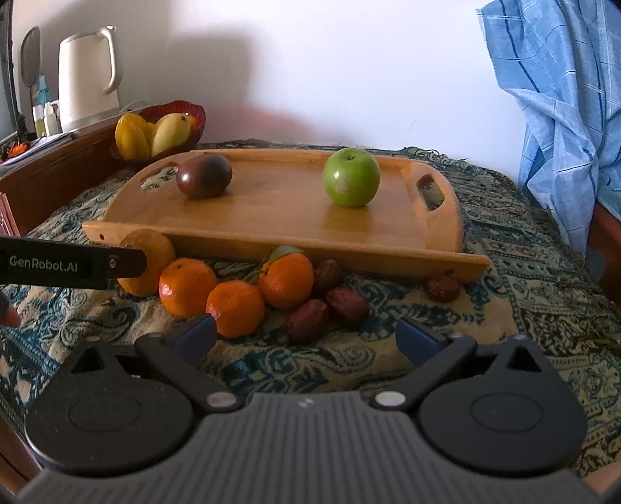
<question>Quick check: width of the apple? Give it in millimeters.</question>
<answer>Around 56 mm, I'd say.</answer>
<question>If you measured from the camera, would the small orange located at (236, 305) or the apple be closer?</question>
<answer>Going with the small orange.</answer>
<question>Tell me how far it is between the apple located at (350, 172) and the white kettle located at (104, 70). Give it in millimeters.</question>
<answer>That's roughly 634 mm.</answer>
